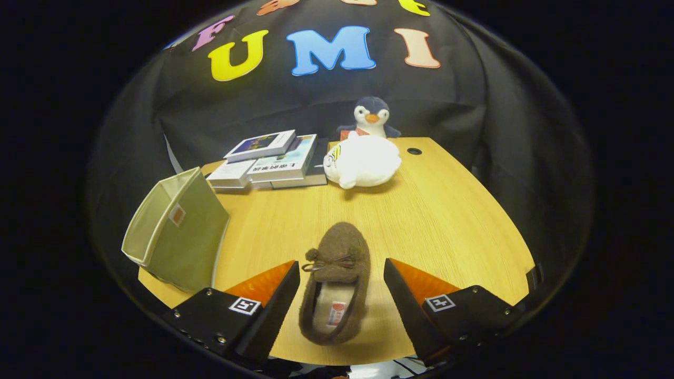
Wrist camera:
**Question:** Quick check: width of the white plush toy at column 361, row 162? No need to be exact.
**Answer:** That'd be about 0.19 meters.

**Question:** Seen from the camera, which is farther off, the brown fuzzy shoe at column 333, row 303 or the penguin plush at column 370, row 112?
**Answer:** The penguin plush.

